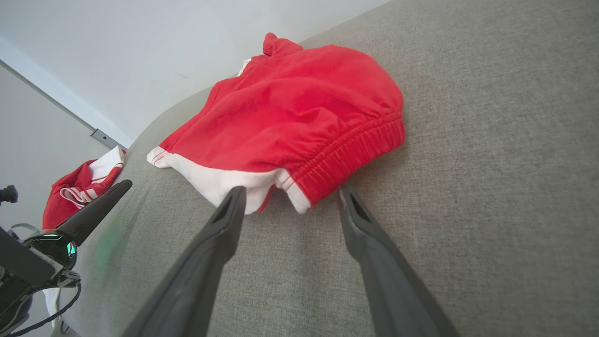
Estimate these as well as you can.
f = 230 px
**Hey, which is nearer the camera, the stretchy waistband or the spot at pixel <160, 94>? Answer in a sentence.**
It's the stretchy waistband.

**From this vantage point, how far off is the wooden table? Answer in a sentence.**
I'd need a view that shows the wooden table, and this one doesn't.

